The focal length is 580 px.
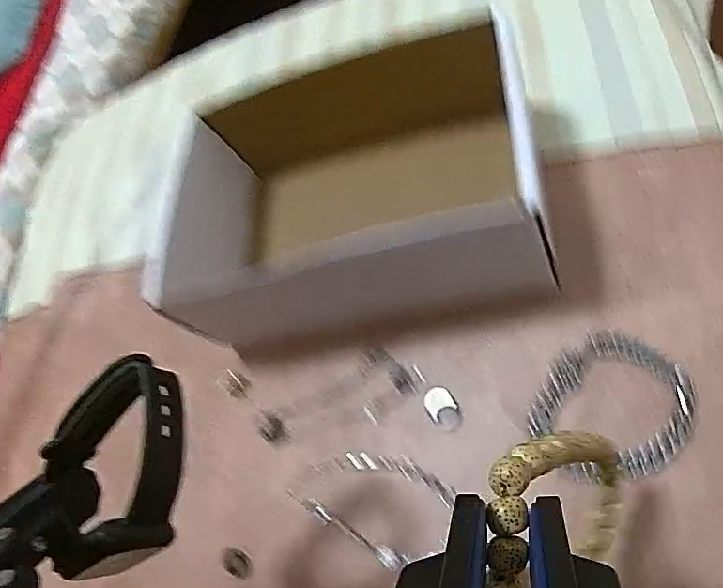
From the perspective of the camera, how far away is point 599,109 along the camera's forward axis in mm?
282

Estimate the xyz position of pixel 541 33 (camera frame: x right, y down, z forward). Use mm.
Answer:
(102, -165, 323)

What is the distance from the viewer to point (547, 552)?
88 mm

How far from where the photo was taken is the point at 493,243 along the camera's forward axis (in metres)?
0.219

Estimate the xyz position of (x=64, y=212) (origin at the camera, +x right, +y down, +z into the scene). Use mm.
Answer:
(-274, -79, 475)

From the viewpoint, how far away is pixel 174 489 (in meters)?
0.157

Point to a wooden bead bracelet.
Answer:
(567, 456)

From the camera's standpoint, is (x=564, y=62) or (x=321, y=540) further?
(x=564, y=62)

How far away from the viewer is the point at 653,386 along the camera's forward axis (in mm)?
216

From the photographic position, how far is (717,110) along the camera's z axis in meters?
0.254

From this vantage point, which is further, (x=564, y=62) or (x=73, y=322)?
(x=73, y=322)

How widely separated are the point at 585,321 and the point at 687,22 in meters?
0.223

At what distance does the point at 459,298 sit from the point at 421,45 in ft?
0.421

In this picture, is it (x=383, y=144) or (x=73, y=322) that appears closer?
(x=383, y=144)

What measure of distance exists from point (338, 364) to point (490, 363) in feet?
0.252

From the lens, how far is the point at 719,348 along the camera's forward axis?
8.24 inches

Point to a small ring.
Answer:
(442,406)

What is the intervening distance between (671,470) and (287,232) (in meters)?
0.238

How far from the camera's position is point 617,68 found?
0.289 metres
